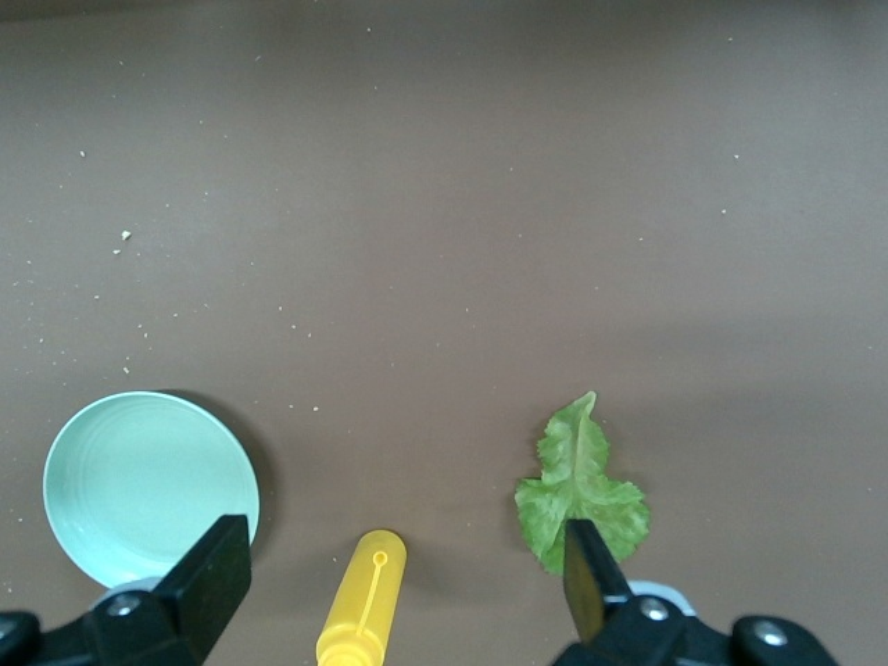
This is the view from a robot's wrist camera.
- I'm aiming for the yellow squeeze bottle: left or right from here?
A. left B. right
- A. left
- I'm aiming for the mint-green plate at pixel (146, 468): left or right from here?
A. right B. left
- B. left
- I'm aiming for the green lettuce leaf: left or right from here?
A. left B. right
- B. right
- How far does the arm still need to advance before the fingertips are even with the mint-green plate?
A. 176 mm B. 596 mm C. 96 mm D. 324 mm
- D. 324 mm
- My camera shows the yellow squeeze bottle; should I move up or down in this frame to point straight at it?
A. down B. up
- A. down
